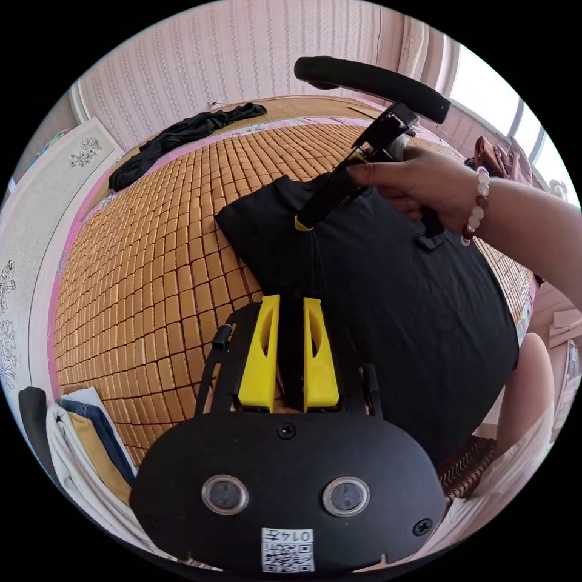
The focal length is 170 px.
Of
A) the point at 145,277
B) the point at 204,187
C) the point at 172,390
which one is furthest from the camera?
the point at 204,187

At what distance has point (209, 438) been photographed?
0.04 meters

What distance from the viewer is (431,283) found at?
0.23 metres

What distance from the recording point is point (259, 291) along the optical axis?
0.24 m

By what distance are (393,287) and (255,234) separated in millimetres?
233

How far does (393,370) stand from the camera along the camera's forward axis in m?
0.19

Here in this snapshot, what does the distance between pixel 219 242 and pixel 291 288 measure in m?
0.15

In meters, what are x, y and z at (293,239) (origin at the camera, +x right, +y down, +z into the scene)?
(0.000, -0.089, 0.258)

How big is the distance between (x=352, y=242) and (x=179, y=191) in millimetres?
442

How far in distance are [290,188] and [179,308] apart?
0.30 m

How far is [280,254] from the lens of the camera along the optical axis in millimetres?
249

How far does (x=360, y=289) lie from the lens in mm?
234

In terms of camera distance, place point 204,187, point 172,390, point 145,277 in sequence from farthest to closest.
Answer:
point 204,187 > point 145,277 > point 172,390

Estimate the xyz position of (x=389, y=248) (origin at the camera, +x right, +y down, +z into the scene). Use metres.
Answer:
(0.166, -0.084, 0.260)

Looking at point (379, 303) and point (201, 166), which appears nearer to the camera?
point (379, 303)

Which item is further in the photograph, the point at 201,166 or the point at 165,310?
the point at 201,166

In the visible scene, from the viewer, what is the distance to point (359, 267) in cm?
24.8

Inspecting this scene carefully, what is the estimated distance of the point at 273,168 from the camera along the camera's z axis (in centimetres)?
35.3

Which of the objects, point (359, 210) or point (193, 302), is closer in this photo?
point (193, 302)

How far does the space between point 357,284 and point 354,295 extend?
19 millimetres

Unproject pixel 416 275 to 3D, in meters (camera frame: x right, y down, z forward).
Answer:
(0.207, -0.036, 0.241)

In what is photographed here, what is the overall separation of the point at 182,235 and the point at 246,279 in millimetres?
175

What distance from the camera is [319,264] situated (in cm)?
24.6
